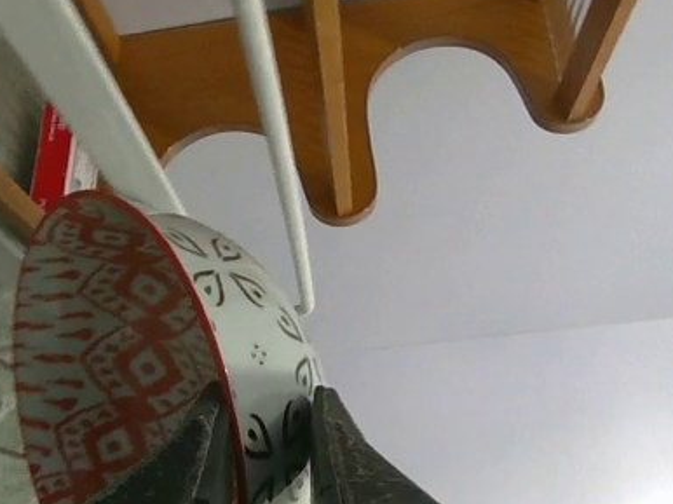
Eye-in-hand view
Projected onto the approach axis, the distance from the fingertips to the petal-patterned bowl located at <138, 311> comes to 3.1 cm.
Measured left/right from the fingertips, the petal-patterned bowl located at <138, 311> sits 3.7 cm left.
